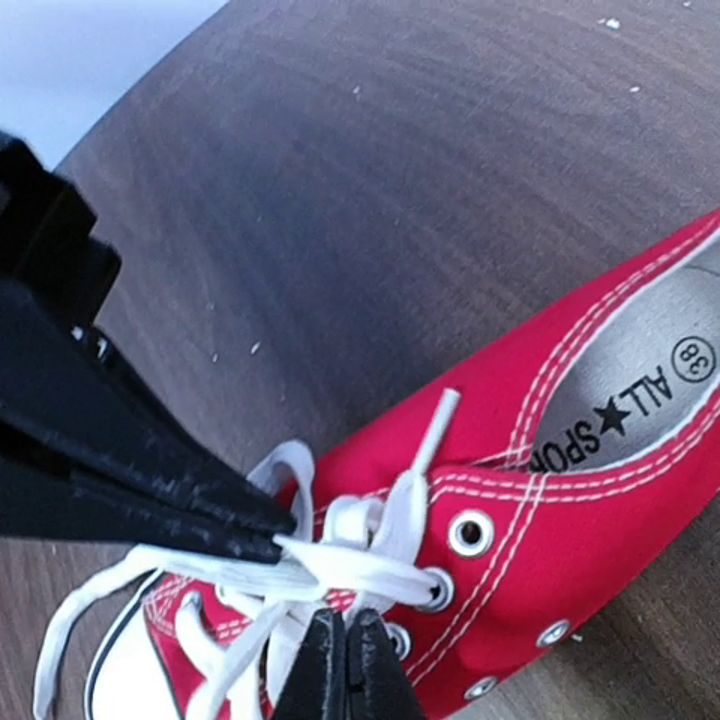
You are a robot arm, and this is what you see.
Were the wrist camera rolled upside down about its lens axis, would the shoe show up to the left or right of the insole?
right

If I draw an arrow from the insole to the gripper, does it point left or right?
left

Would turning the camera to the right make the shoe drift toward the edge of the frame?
no

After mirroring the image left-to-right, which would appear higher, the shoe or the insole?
the insole

